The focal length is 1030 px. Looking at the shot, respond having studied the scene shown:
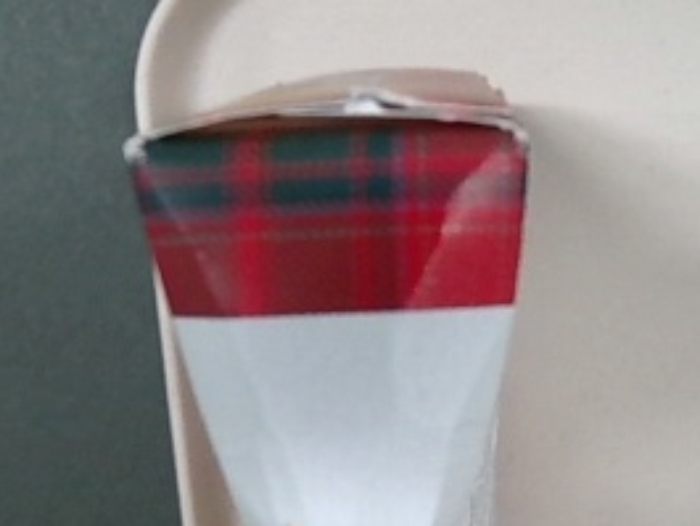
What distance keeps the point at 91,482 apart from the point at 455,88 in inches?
4.93

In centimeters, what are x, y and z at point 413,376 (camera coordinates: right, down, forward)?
(0.7, 1.3, 11.6)

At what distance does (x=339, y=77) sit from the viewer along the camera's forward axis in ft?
0.747

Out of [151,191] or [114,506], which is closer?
[151,191]

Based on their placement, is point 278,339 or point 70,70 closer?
point 278,339

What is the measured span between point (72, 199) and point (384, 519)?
14.6 centimetres

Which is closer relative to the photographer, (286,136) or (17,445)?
(286,136)

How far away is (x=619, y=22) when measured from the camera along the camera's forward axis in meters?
0.219

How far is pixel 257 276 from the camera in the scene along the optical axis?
0.116 meters

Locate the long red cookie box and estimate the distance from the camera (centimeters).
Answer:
(339, 366), 11.6 centimeters

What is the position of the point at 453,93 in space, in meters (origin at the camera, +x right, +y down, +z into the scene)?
(0.022, -0.036, 0.221)

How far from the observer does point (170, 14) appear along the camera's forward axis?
0.732 feet

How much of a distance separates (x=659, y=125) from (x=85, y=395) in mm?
144

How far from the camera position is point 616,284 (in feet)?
0.737

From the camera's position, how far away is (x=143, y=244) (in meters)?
0.240

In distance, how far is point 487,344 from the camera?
117 mm

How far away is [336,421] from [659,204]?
0.130 metres

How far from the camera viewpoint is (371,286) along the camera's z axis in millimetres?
116
